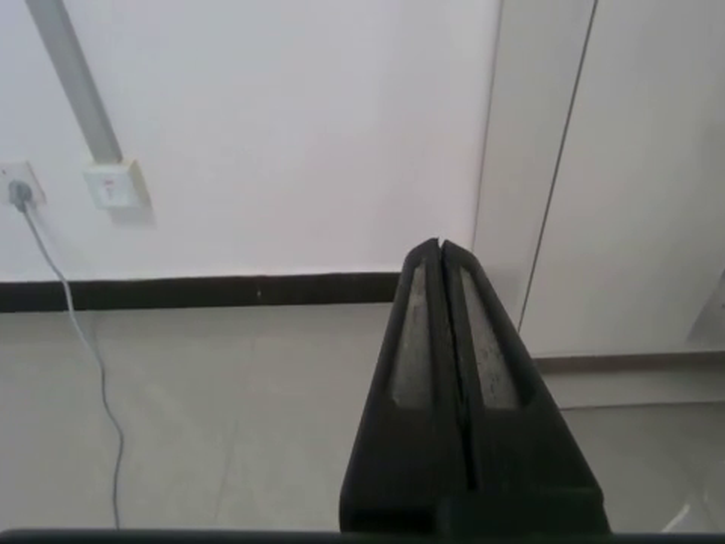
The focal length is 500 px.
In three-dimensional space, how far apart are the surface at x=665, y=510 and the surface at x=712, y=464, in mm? 111 millimeters
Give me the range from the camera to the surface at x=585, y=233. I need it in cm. 49.9 centimeters
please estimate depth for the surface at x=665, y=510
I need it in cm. 61.4 centimeters
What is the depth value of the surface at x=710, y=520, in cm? 60.1 centimeters
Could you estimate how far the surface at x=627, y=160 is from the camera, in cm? 44.7 centimeters
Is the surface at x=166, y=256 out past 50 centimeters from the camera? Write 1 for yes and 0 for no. 1
